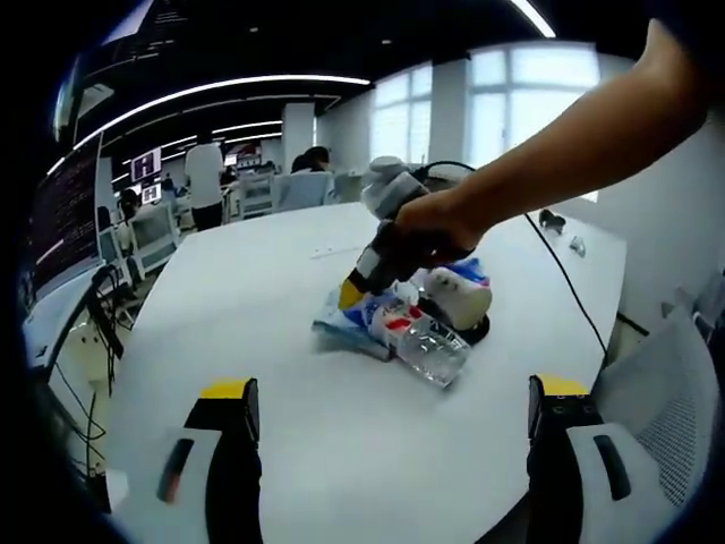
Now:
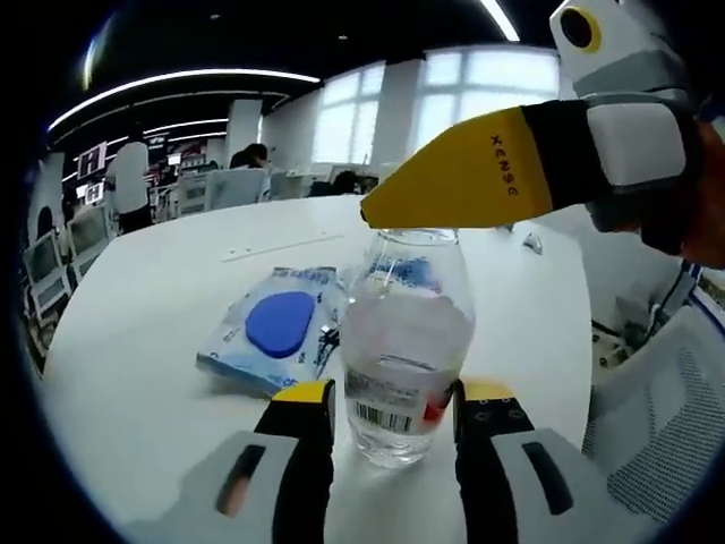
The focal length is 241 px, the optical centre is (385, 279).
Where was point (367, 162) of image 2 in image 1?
[425, 162]
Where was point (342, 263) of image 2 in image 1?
hidden
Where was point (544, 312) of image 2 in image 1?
[574, 306]
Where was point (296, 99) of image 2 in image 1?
[348, 100]
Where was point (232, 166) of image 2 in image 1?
[295, 168]
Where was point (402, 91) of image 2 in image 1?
[452, 91]
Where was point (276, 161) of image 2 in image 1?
[335, 161]
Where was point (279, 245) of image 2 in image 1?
[357, 245]
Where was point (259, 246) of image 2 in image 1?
[340, 246]
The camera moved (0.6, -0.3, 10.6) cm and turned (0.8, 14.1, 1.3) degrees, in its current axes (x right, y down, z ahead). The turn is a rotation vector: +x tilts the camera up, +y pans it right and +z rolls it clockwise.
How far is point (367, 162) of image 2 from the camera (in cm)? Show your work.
In image 1: (425, 162)
Lens distortion: too large to triangulate
Depth ≈ 317.4 cm
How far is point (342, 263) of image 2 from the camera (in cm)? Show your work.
In image 1: hidden, so can't triangulate
Depth ≈ 42.9 cm
